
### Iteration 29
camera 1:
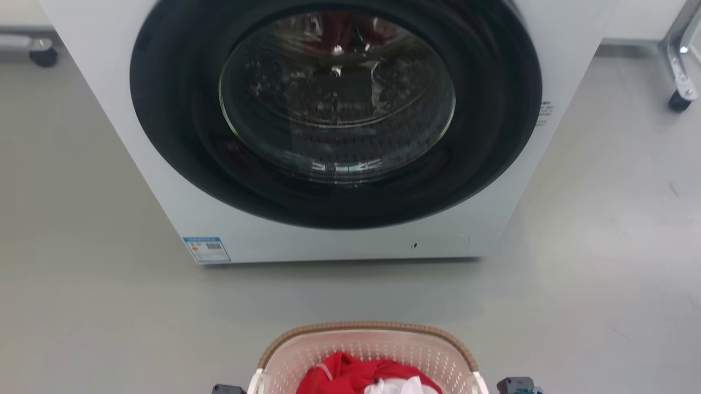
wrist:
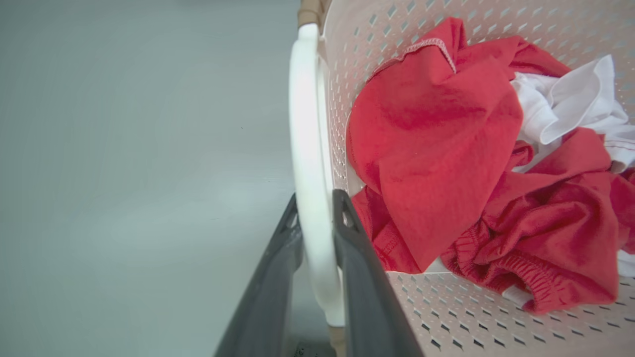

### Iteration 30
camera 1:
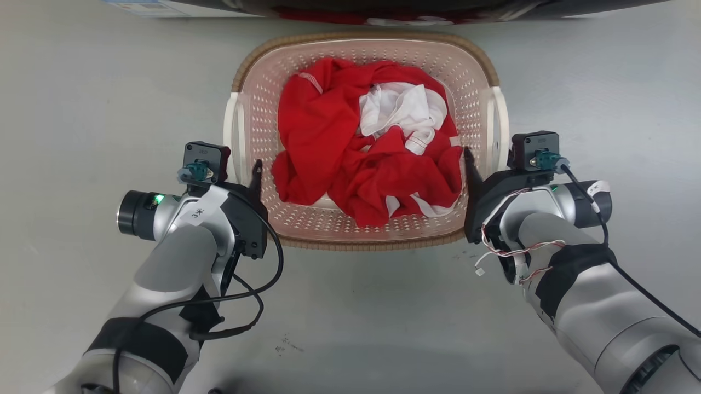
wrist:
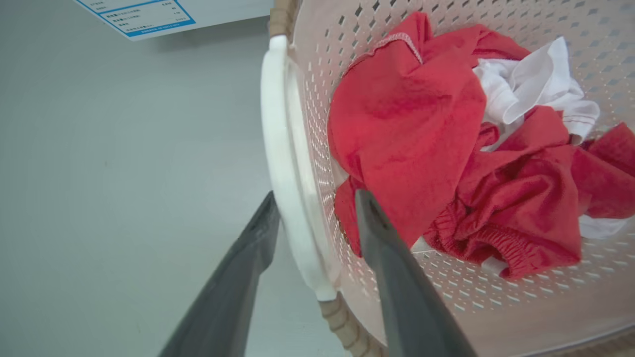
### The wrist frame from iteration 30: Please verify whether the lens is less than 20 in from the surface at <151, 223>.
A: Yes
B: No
A

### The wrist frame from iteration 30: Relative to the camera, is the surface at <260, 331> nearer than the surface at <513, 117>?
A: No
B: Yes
A

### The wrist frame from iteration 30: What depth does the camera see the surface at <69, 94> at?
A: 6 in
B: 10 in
B

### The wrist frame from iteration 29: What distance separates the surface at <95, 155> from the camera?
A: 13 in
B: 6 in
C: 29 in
A

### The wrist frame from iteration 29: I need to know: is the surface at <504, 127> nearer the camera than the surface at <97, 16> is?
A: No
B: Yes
B

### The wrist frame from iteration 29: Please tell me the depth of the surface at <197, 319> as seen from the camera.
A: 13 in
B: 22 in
A

